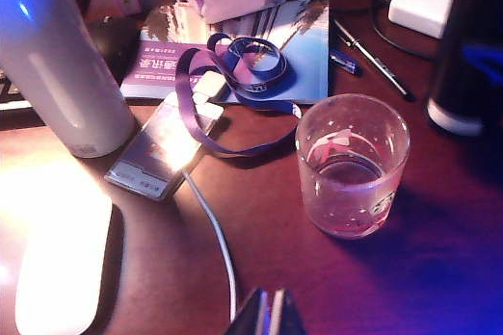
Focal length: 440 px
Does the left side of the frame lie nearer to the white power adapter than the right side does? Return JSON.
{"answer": "no"}

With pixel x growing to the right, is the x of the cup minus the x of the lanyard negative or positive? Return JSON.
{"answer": "positive"}

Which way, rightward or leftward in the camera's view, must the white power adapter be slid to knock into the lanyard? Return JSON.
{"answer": "leftward"}

